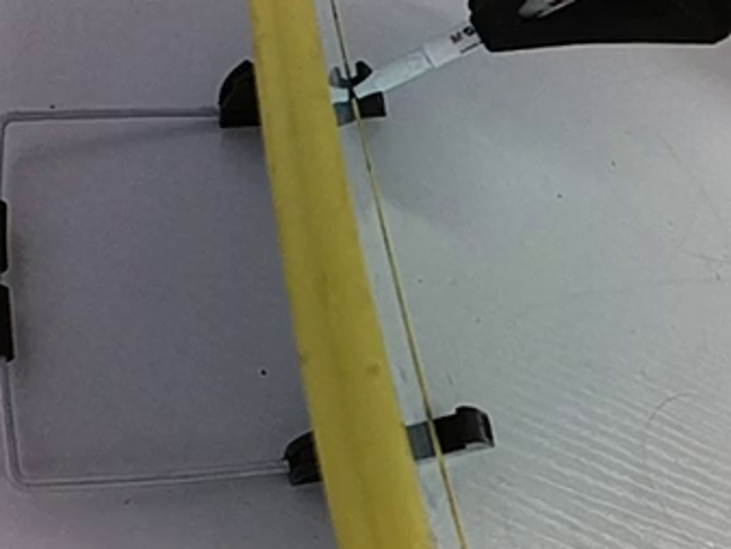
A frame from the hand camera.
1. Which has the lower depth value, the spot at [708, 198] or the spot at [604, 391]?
spot at [604, 391]
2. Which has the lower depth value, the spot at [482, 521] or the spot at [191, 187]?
spot at [482, 521]
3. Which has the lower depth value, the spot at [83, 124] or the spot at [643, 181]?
spot at [83, 124]
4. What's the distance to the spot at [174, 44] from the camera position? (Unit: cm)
33
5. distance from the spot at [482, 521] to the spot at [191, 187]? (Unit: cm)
18
